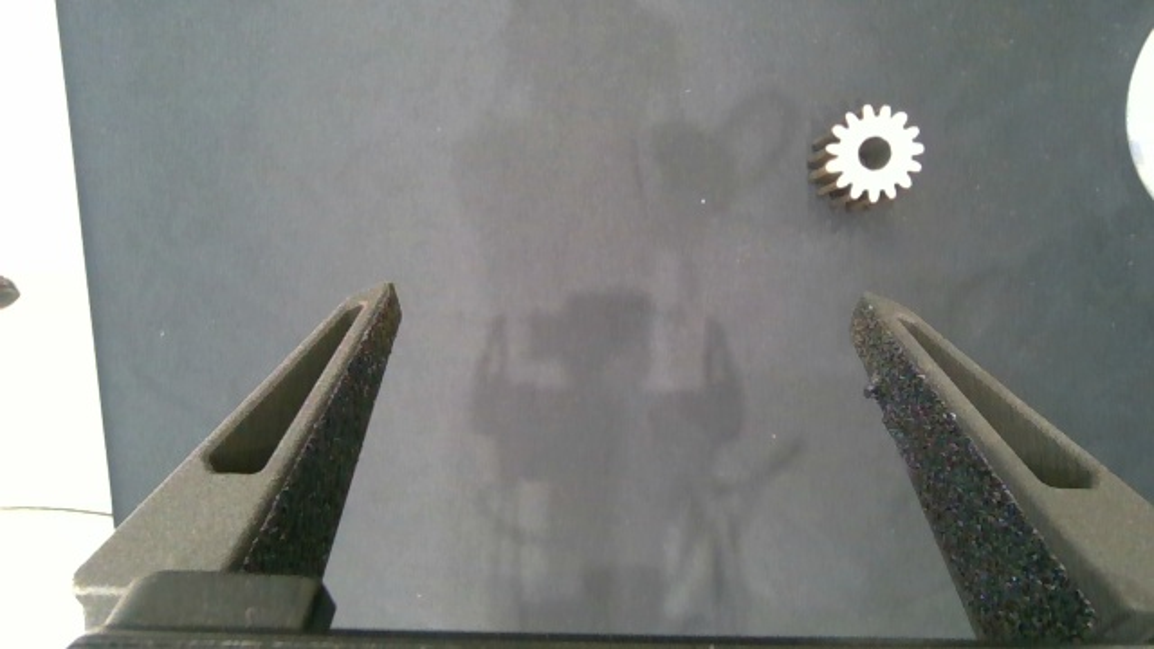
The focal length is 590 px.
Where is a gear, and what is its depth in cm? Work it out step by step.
Pixel: (862, 163)
Endpoints: (839, 124), (896, 197)
Size in pixels = √((896 − 839)² + (197 − 124)²) = 93 px
Physical size ≈ 4.1 cm
Depth = focal length × physical size ÷ size in pixels = 590 × 4.1 ÷ 93 = 26.0 cm
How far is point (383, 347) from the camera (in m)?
0.117
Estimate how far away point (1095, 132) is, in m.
0.274
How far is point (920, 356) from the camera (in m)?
0.100
